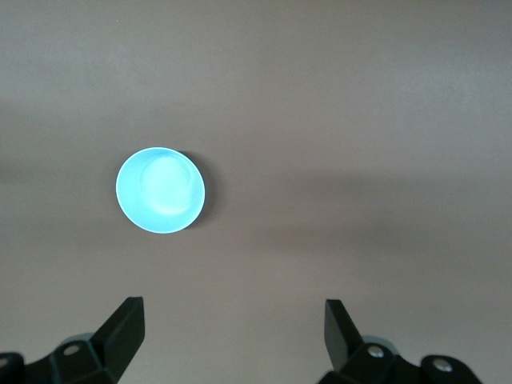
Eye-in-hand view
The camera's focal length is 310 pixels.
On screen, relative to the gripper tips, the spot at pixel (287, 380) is lower.
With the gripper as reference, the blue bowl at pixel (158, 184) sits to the left.
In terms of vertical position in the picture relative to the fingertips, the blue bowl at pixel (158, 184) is further up.
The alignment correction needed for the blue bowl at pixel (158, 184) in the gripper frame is 13.3 cm left and 3.8 cm up.
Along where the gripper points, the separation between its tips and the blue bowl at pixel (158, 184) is 30.1 cm.
